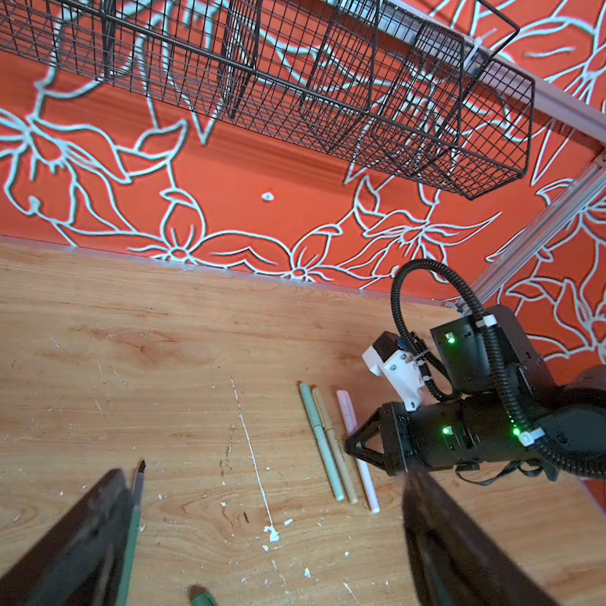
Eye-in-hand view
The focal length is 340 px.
**Question:** How far back from the lens is the pale pink pen at pixel (x=346, y=405)?
**Answer:** 48.3 centimeters

**Question:** Looking at this frame, should the TCP go left to align with the pale pink pen at pixel (x=346, y=405)? (yes/no)
**Answer:** no

**Question:** Tell me whether the jaws would still fall short of the light green pen at pixel (x=302, y=386) once pushed 60 centimeters along their axis. (yes/no)
**Answer:** no

**Question:** Where is the light green pen at pixel (x=302, y=386) left-right relative to the gripper fingers, and how far?
**Answer:** right: 6.1 centimeters

